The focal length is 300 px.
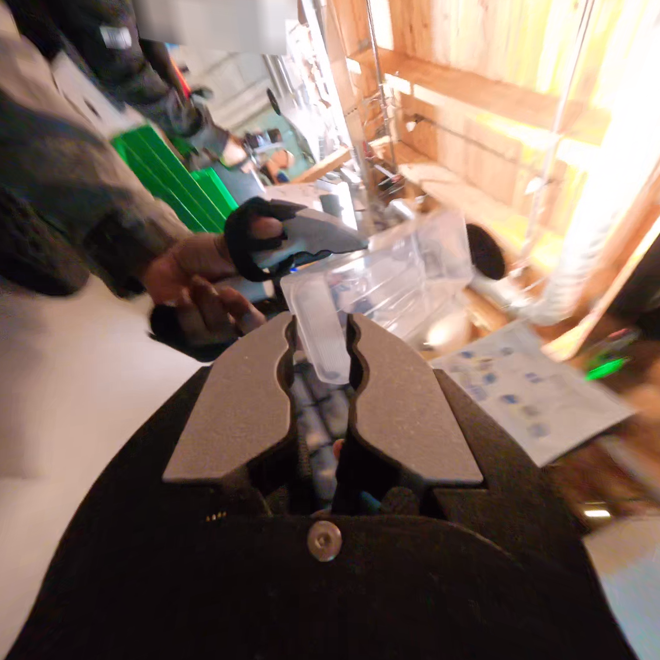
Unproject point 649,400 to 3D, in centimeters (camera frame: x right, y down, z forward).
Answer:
(348.2, 77.7, 331.5)

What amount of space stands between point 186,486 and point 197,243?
0.21m

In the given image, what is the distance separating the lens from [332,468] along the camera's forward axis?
14.76 inches

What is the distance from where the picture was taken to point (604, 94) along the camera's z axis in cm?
226.9

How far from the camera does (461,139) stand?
3.85 m

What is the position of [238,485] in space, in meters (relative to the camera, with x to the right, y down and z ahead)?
(-0.020, 0.033, 0.062)

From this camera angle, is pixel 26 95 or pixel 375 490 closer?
pixel 375 490

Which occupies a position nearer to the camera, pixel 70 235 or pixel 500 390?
pixel 70 235

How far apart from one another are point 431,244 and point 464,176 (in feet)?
15.85

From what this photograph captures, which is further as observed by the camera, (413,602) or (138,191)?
(138,191)

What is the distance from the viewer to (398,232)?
186mm

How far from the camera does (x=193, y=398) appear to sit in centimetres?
8.1

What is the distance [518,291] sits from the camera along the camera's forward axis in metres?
3.39

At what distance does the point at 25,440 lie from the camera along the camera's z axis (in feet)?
0.58

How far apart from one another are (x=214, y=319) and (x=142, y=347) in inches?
6.90

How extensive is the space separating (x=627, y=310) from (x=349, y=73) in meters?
4.55

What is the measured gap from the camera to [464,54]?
10.408ft

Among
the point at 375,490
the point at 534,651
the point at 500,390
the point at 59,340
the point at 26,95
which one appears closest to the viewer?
the point at 534,651

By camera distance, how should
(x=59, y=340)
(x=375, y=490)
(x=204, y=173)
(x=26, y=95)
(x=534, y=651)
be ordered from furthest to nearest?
(x=204, y=173), (x=59, y=340), (x=26, y=95), (x=375, y=490), (x=534, y=651)

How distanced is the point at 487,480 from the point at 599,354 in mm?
3959

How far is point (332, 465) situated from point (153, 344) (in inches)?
10.40

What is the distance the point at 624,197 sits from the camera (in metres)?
1.80

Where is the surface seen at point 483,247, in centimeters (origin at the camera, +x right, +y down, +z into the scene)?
(91.5, -49.1, 180.6)
